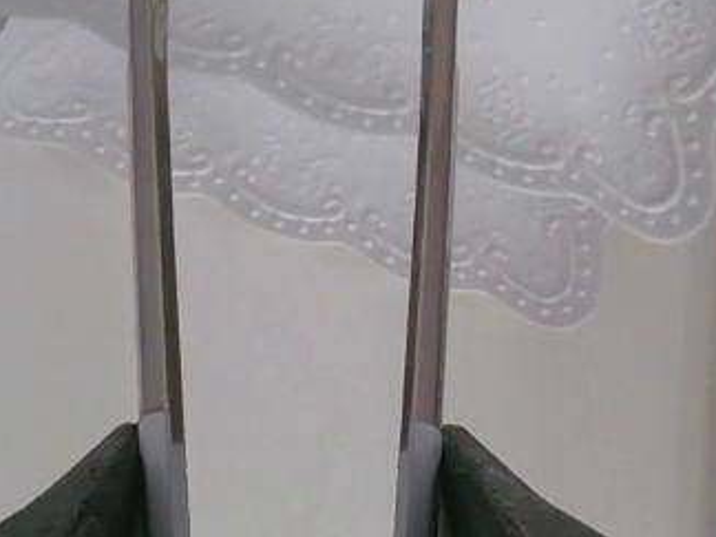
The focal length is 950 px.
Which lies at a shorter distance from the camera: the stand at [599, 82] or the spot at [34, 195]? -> stand at [599, 82]
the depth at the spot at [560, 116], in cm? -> 25.4
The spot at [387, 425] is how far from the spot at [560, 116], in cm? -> 16.6
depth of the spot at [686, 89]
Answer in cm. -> 25.4
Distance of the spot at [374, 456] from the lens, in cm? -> 37.8
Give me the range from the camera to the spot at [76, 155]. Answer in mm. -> 366
